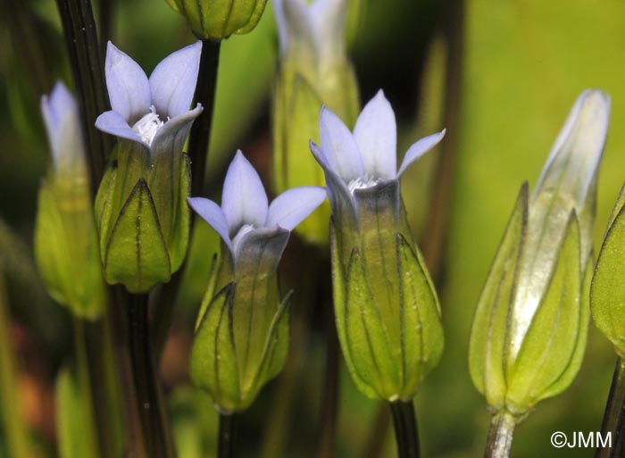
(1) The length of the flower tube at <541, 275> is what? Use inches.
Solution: approximately 0.6 inches
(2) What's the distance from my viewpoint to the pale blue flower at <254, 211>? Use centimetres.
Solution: approximately 4.9 centimetres
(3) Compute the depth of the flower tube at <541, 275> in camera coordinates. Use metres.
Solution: approximately 0.051 metres
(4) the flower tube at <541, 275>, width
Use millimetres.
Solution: approximately 4 millimetres
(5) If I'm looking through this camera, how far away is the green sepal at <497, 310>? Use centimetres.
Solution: approximately 5.1 centimetres
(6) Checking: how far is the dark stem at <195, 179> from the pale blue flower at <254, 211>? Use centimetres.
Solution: approximately 0.4 centimetres
